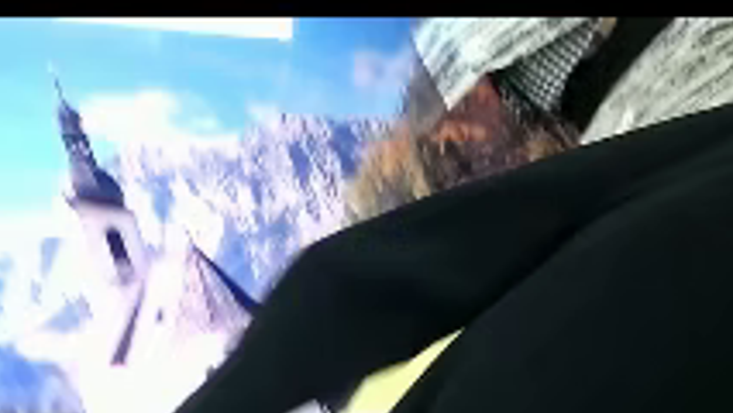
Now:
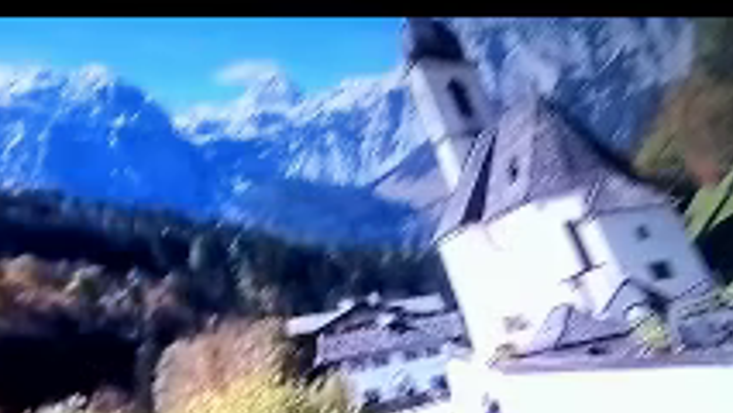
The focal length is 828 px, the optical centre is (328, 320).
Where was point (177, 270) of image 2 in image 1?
out of view
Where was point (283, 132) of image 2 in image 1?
out of view
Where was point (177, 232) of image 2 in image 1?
out of view
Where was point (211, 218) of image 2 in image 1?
out of view
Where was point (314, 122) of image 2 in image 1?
out of view
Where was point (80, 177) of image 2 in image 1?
out of view
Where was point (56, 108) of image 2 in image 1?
out of view
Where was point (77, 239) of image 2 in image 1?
out of view
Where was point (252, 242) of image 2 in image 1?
out of view
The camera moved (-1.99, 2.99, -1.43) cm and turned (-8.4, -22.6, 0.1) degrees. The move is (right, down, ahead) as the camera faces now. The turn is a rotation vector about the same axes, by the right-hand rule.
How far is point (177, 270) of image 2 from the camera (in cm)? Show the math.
Match in image 1: out of view, so can't triangulate
Depth ≈ 52.2 cm
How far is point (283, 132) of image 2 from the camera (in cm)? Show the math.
Match in image 1: out of view, so can't triangulate
Depth ≈ 55.5 cm
